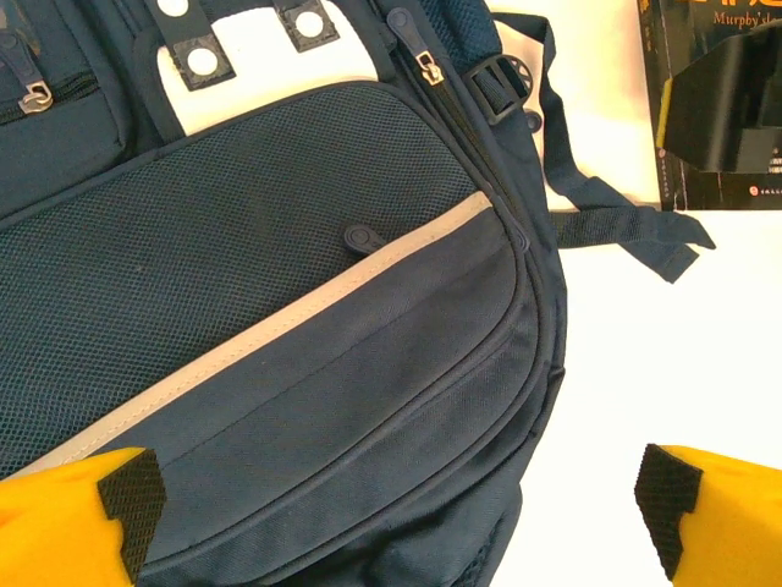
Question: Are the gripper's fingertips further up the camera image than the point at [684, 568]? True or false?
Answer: True.

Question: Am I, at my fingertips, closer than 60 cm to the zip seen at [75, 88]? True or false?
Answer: True.

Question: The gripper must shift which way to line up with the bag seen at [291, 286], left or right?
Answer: My answer: left.

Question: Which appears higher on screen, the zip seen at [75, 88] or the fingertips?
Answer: In the photo, the zip seen at [75, 88] appears higher than the fingertips.

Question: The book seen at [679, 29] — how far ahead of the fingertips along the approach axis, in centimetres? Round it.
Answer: Something like 31 cm.

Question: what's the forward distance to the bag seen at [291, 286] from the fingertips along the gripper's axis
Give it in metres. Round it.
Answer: I'd say 0.11 m.

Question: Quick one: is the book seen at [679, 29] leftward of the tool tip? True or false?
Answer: False.

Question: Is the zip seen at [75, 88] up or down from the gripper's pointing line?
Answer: Move up.

